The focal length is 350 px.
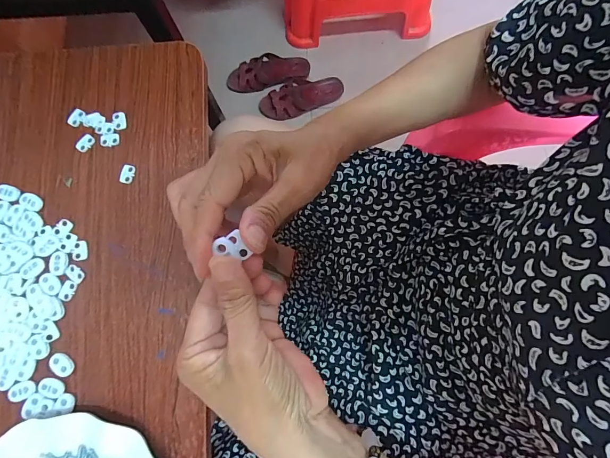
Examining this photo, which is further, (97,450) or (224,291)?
(97,450)

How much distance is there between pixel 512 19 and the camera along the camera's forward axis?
0.296 metres

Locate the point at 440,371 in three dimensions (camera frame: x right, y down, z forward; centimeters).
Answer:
(14.4, 15.1, 36.5)

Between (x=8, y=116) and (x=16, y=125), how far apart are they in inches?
0.71

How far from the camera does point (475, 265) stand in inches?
13.40

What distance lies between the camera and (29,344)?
0.321m

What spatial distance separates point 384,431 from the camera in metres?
0.397

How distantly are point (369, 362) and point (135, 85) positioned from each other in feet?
1.391

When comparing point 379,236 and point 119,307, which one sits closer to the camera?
point 119,307

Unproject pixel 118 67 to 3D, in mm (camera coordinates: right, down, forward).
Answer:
(-198, -172, 370)

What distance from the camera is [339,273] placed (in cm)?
47.7

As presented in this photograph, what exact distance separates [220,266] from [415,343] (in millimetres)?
298

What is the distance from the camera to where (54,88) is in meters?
0.365

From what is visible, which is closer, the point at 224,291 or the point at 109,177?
the point at 224,291

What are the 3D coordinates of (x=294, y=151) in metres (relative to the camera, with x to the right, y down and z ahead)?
(-0.007, -0.052, 0.235)

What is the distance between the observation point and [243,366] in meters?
0.184

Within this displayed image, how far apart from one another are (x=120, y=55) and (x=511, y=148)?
1.544 feet

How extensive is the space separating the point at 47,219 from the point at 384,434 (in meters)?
0.425

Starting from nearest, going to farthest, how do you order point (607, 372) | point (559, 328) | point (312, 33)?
point (607, 372), point (559, 328), point (312, 33)

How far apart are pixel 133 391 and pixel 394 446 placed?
28.7 cm

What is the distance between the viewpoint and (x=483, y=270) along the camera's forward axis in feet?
1.074

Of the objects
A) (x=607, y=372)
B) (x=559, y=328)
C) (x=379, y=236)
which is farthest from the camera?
(x=379, y=236)

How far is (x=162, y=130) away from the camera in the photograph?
36.3 cm
